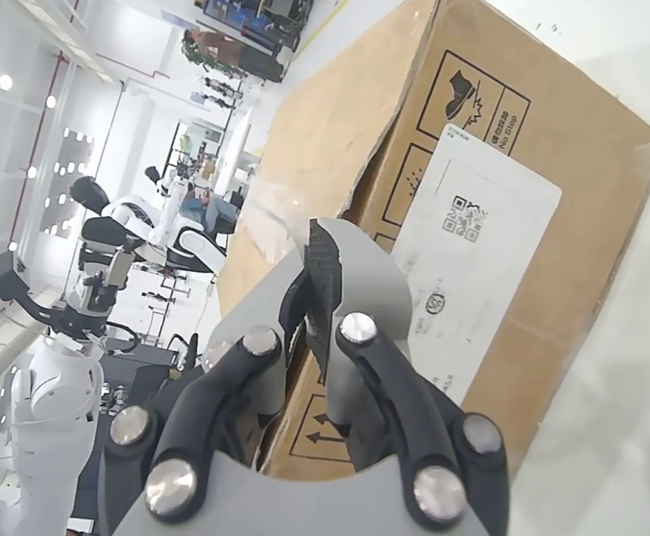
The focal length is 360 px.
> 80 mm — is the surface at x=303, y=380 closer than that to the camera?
No.
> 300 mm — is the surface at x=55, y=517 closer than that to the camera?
No.
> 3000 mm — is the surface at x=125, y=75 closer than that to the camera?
No.
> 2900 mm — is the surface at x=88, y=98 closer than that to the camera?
No.
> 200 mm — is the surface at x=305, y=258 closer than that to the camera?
Yes.
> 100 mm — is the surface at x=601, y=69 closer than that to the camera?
No.
